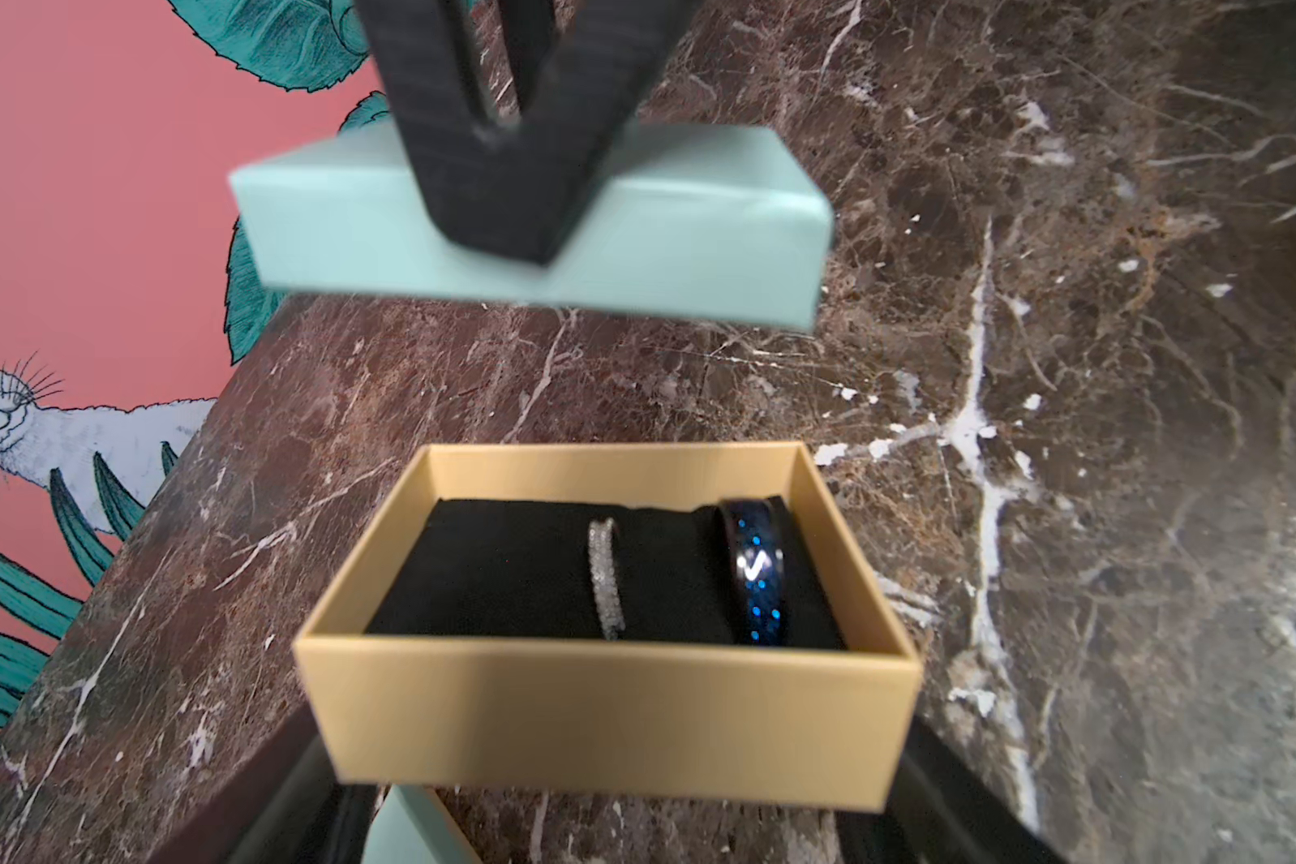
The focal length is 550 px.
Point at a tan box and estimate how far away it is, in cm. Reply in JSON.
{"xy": [540, 713], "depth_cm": 6.6}
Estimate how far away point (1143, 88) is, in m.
0.25
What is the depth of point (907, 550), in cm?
21.1
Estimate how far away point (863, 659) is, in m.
0.06
